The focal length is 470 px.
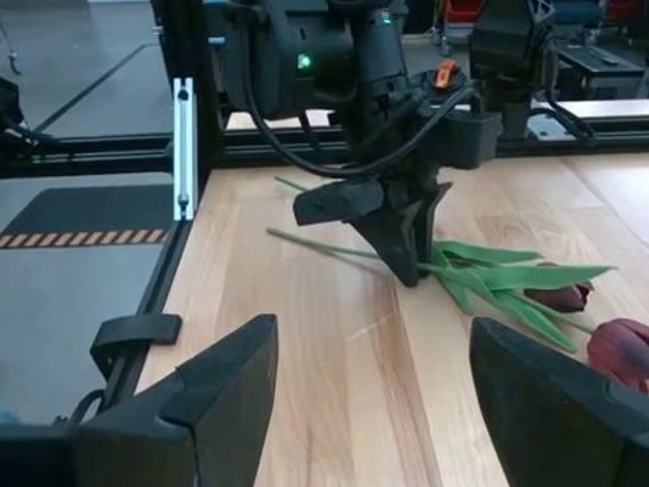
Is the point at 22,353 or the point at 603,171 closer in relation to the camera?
the point at 603,171

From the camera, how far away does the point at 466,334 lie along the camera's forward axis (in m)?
0.330

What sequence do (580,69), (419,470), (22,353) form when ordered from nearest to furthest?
(419,470) < (22,353) < (580,69)

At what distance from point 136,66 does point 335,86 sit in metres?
3.990

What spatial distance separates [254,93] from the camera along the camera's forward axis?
28.4 centimetres

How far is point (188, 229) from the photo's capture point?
1.483 ft

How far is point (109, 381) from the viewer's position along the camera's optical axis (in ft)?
1.010

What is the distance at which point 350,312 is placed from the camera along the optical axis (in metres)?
0.351

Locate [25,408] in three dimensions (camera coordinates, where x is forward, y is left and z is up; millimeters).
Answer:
(1252, 812, -449)

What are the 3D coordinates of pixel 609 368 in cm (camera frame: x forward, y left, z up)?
(28.6, -18.1, -7.9)

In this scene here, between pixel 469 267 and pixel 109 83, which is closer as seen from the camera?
pixel 469 267

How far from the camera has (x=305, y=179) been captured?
52.5 cm

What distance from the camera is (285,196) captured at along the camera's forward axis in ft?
1.633

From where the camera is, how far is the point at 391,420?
0.276 meters

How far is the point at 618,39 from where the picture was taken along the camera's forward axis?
12.085 ft

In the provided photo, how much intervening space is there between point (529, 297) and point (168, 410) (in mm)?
323

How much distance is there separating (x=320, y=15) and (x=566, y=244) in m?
0.294

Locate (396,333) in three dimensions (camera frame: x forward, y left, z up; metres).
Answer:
(0.333, -0.052, -0.065)

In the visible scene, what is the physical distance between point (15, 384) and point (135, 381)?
51.28 inches

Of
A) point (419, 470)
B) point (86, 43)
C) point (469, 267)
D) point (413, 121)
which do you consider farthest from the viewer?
point (86, 43)

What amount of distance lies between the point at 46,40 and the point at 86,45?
460mm

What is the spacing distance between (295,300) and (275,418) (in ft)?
0.347

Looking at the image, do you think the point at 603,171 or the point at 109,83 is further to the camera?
the point at 109,83
